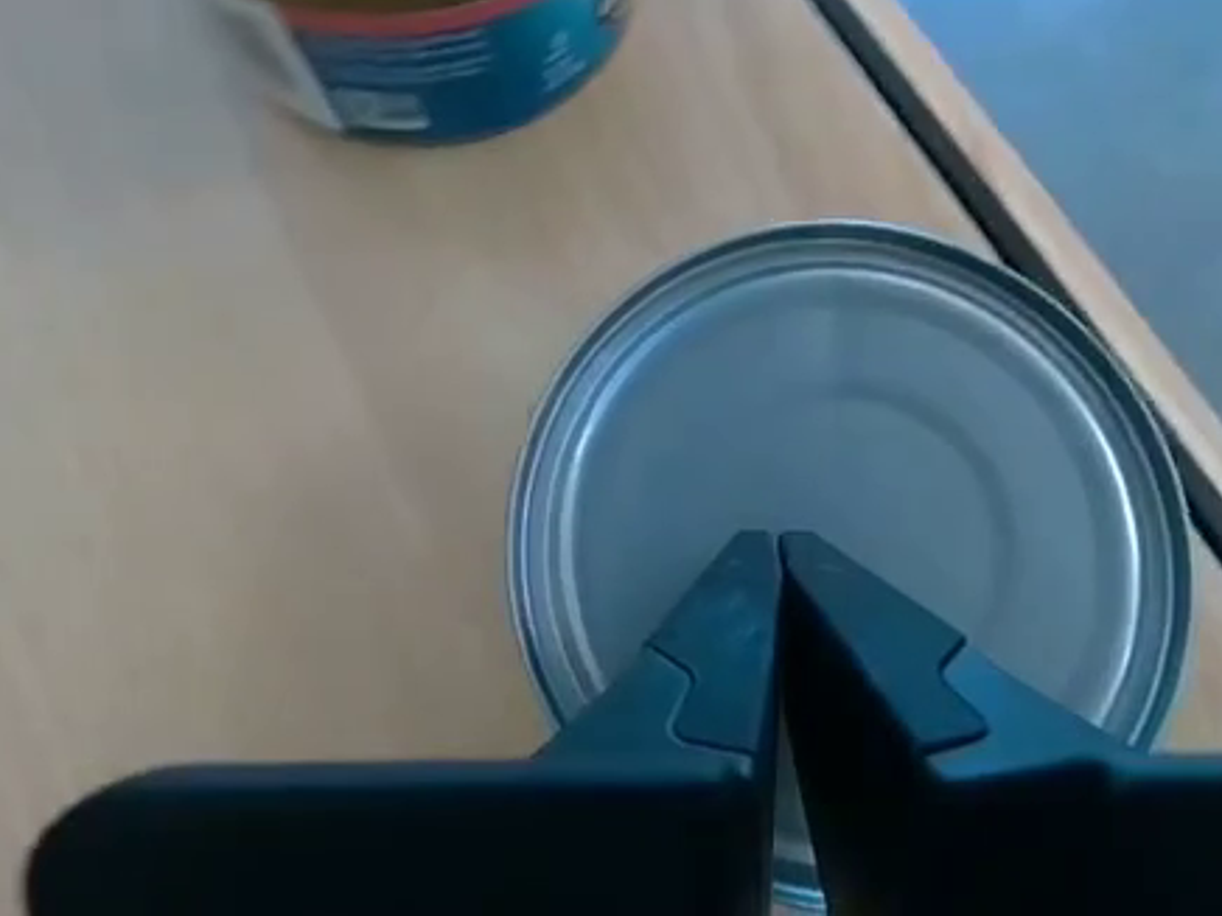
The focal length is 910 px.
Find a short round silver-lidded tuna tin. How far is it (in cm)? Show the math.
Pixel: (836, 385)
Opposite edges: (523, 465), (1179, 490)
Apparent span = √((1179 − 523)² + (490 − 465)²) = 656 px
Actual span ≈ 9.0 cm
Depth = focal length × actual span / apparent span = 910 × 9.0 / 656 = 12.5 cm
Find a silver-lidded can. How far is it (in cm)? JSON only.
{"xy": [419, 21], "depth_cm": 13.5}
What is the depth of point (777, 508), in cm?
12.8
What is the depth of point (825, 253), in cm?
13.1
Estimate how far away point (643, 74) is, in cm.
17.2
